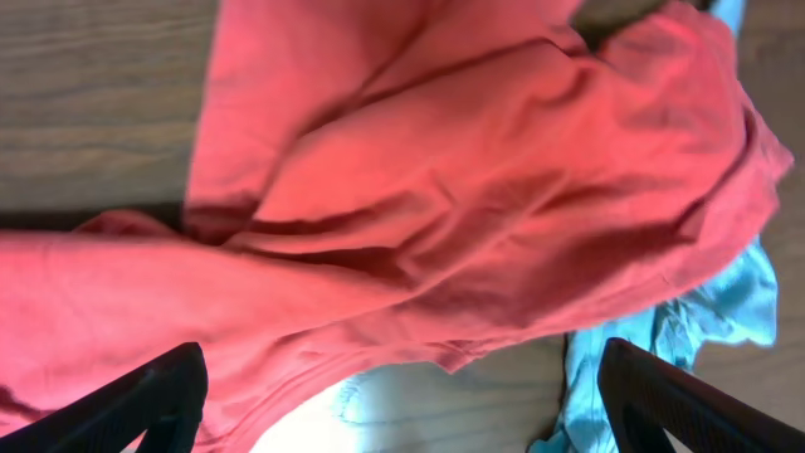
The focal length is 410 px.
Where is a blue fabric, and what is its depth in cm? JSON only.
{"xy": [725, 313], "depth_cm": 30.8}
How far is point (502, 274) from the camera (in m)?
0.319
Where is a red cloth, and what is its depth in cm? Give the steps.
Position in the image: (473, 186)
Edges: (84, 225), (762, 225)
Span in the image = 762 - 84 = 678 px
Actual span ≈ 49.0 cm
Depth = focal length · actual span / span in the image = 410 · 49.0 / 678 = 29.6 cm
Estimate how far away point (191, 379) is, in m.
0.091
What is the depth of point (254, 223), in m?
0.287
